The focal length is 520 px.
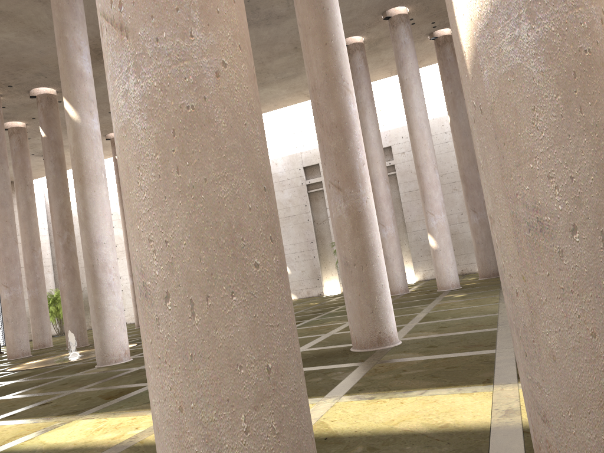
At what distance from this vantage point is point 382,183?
20.7 meters

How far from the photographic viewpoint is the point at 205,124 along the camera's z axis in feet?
8.14

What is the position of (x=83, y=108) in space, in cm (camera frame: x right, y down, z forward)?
(-553, -298, 1324)

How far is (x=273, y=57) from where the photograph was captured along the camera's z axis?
71.8 ft

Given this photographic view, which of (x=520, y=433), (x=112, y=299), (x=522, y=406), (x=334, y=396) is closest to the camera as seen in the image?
(x=520, y=433)

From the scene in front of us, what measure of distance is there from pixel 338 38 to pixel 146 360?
7850 mm

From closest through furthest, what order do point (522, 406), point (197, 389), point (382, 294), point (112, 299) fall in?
point (197, 389) < point (522, 406) < point (382, 294) < point (112, 299)

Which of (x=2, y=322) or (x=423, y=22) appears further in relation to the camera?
(x=2, y=322)

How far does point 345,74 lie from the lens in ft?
30.0

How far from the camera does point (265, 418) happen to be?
2.39 metres

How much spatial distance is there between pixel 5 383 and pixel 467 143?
59.3 ft

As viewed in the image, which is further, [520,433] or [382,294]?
[382,294]

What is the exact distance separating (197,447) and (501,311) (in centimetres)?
958

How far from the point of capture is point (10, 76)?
64.6 feet

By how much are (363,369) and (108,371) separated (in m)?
6.78

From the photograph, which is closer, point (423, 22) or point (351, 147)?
point (351, 147)

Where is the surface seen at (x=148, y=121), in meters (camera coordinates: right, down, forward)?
(-0.73, -0.50, 2.48)

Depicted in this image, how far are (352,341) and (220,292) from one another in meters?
6.89

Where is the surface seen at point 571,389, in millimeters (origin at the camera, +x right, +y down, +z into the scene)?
(1325, 801, 2568)

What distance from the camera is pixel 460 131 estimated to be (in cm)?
2162

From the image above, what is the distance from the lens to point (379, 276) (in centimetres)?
879

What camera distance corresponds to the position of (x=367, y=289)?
870cm

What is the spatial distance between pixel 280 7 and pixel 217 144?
55.8ft
